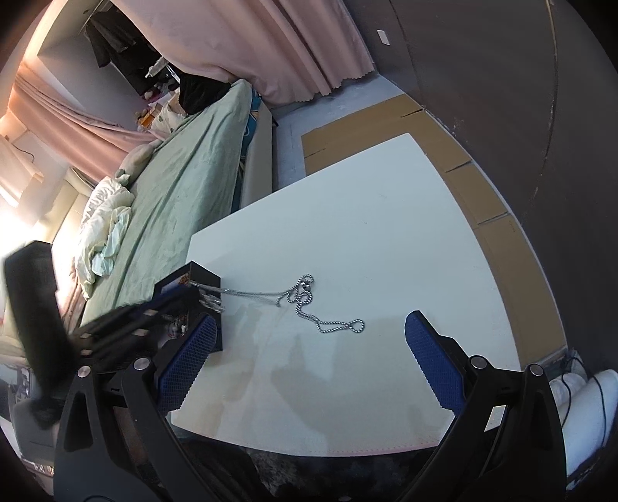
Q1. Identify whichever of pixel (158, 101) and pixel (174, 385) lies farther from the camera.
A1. pixel (158, 101)

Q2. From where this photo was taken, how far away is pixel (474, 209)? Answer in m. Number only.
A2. 0.617

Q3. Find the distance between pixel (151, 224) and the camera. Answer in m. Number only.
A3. 0.647

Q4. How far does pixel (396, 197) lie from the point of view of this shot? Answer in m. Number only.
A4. 0.262

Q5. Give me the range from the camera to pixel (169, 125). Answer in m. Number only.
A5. 1.454

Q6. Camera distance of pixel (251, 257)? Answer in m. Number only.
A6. 0.333

